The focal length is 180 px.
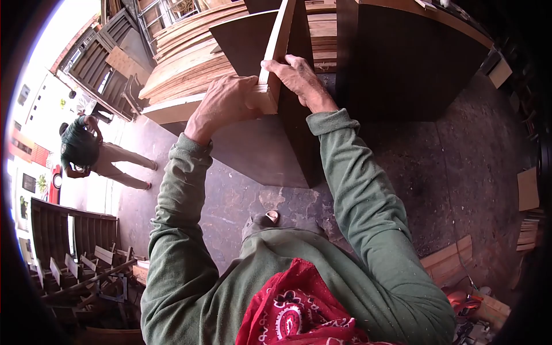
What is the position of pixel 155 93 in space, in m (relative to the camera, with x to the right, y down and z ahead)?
(-1.885, -1.125, 1.990)

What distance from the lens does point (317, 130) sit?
0.295 metres

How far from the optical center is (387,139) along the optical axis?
141.0 cm

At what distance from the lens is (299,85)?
269 millimetres

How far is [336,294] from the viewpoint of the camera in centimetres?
17.4

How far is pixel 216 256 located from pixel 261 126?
1471 millimetres

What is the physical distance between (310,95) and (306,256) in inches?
11.17

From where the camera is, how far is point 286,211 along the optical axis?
54.58 inches

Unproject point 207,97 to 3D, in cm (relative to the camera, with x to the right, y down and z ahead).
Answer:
(-12.8, -12.5, 27.3)

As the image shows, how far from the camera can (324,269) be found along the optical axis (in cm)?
23.1

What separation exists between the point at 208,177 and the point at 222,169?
0.541 feet

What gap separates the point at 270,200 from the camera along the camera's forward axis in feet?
4.684

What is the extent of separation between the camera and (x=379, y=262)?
20.1 cm

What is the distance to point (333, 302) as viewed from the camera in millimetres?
144

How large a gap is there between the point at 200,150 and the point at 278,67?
194mm

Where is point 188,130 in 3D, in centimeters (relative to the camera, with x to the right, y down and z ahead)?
(-16.0, -6.7, 27.3)
